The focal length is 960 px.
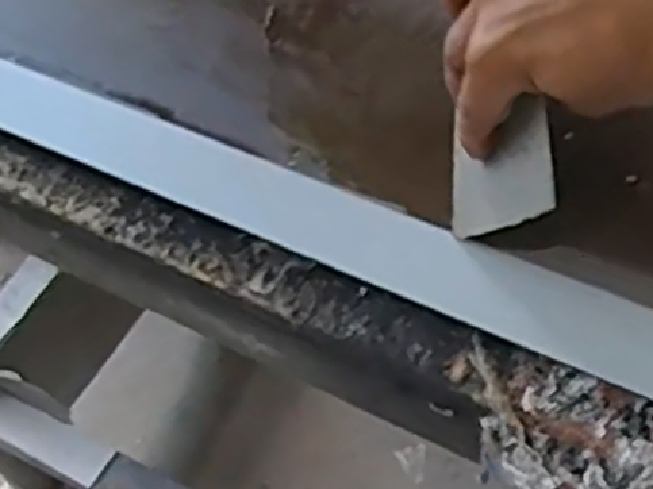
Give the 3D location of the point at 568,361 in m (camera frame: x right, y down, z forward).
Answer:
(0.111, 0.054, 0.435)

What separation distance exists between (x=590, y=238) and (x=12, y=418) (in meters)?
0.863

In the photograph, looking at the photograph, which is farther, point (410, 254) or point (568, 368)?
point (410, 254)

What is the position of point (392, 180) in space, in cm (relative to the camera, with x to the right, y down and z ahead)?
(3.4, -3.2, 49.7)

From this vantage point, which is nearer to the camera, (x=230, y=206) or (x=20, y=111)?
(x=230, y=206)

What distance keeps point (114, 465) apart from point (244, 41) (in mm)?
700

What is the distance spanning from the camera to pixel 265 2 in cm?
53.9

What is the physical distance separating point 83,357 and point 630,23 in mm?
1024

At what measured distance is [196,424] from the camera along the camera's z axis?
150.5 centimetres

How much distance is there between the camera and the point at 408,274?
46.5cm

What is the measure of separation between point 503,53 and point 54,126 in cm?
27.2

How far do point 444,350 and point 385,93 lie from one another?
14.3cm

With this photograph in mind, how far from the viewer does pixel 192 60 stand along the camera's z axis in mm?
544

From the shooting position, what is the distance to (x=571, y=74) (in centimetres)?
36.5

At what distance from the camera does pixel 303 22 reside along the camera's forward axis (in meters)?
0.531

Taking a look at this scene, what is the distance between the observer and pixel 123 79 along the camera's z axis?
550mm

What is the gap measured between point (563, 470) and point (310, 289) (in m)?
0.152

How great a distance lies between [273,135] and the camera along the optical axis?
0.517 meters

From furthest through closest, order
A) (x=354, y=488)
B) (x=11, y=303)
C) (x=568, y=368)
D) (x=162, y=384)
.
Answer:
(x=162, y=384), (x=354, y=488), (x=11, y=303), (x=568, y=368)

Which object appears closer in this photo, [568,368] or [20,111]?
[568,368]

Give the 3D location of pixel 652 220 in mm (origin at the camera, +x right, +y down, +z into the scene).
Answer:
(155, -11, 455)

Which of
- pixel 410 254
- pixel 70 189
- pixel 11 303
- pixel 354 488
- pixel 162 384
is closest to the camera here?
pixel 410 254

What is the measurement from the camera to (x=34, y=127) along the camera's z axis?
543 millimetres
